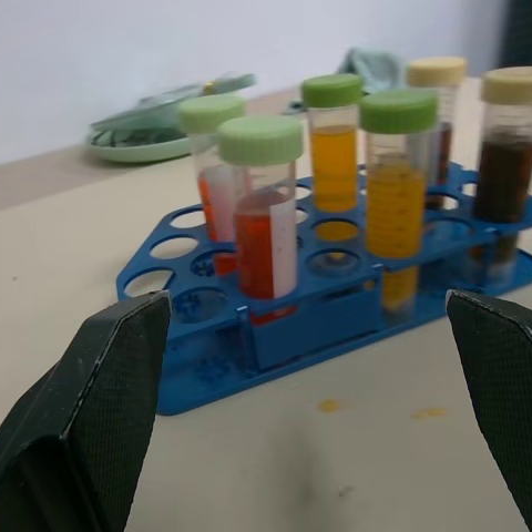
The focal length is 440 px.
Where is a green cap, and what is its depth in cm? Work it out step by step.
Pixel: (252, 141)
Edges: (218, 141), (302, 141)
Size in the image = 302 − 218 = 84 px
Actual size ≈ 3.2 cm
Depth = focal length × actual size ÷ size in the image = 440 × 3.2 ÷ 84 = 16.8 cm
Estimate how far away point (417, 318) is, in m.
0.235
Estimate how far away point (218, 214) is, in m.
0.235
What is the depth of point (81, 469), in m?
0.059
